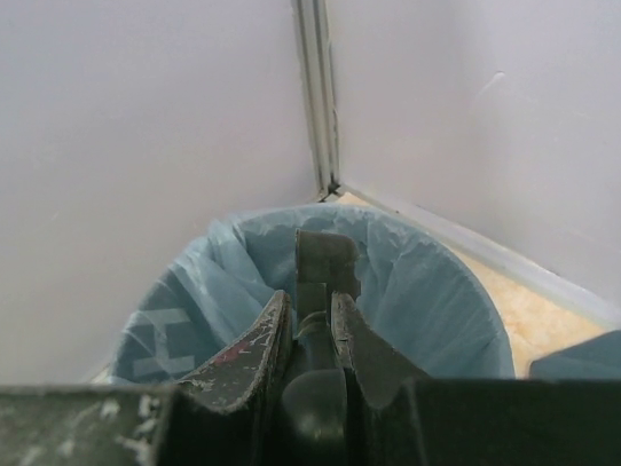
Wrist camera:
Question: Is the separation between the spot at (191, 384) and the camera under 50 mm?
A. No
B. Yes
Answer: A.

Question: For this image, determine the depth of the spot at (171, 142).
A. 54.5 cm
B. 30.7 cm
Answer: A.

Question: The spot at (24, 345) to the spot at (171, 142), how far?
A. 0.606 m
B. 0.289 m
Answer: B.

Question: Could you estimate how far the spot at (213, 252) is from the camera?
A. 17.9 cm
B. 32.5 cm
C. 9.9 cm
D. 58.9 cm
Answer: B.

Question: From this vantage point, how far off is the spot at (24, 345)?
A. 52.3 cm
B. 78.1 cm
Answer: A.

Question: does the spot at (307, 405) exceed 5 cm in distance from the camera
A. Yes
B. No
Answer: A.

